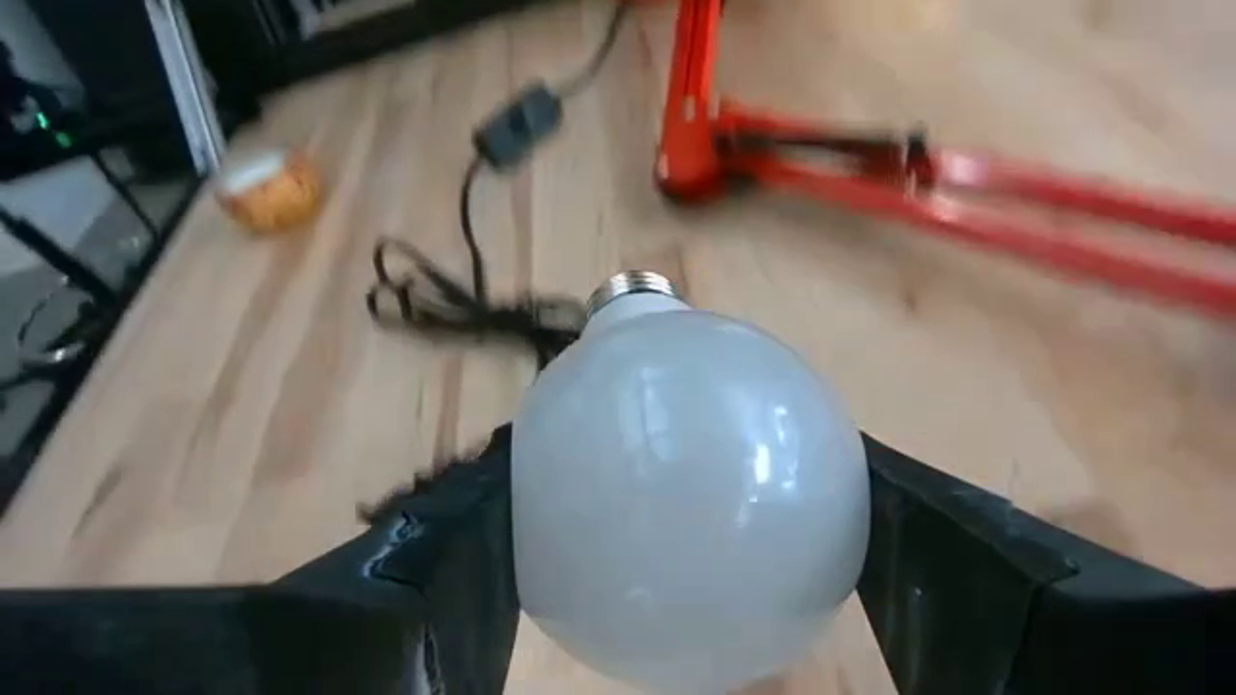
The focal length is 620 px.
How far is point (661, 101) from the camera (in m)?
0.387
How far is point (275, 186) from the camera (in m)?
0.389
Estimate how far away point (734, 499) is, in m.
0.081
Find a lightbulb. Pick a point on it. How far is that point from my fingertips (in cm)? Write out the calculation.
Where the fingertips would meet: at (690, 459), depth ≈ 10.9 cm
Lightbulb: at (688, 485), depth ≈ 8.2 cm
Ahead = object depth - fingertip depth = 8.2 - 10.9 = -2.7 cm
Right of the fingertips ≈ -0.3 cm
Down from the fingertips ≈ -0.1 cm
Straight-line distance = √(ahead² + right² + down²) = √((-2.7)² + (-0.3)² + (-0.1)²) = 2.7 cm
